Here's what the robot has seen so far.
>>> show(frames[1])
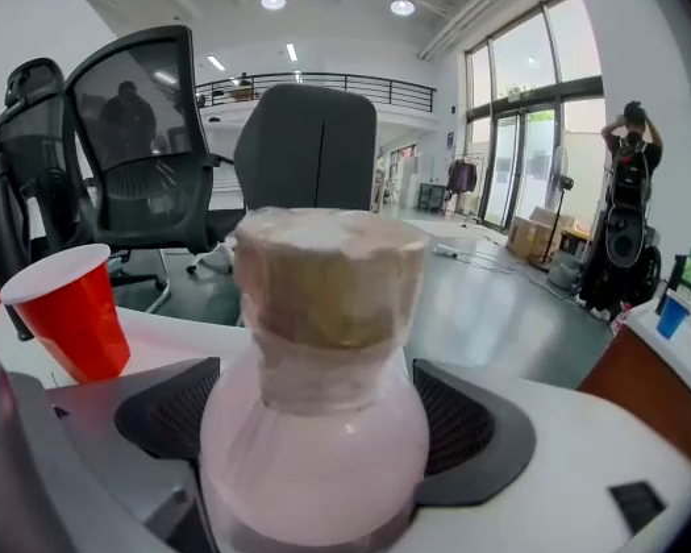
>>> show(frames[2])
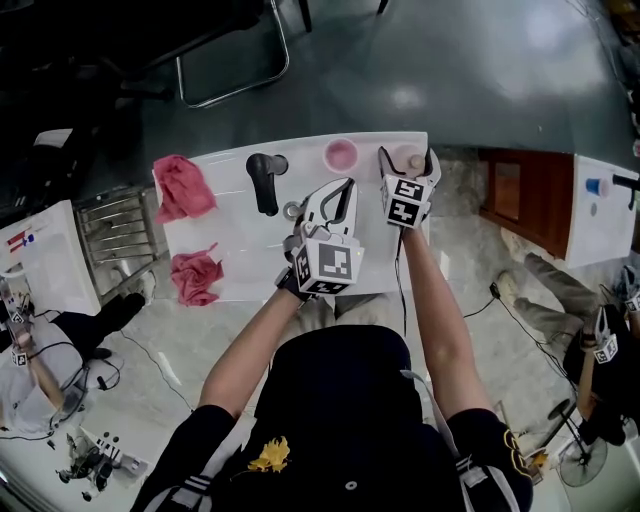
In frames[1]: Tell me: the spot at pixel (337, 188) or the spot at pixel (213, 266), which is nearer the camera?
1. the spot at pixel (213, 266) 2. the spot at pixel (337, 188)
2
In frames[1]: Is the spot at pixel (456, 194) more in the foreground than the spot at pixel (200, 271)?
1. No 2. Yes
1
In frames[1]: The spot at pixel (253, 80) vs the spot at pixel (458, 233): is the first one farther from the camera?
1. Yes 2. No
1
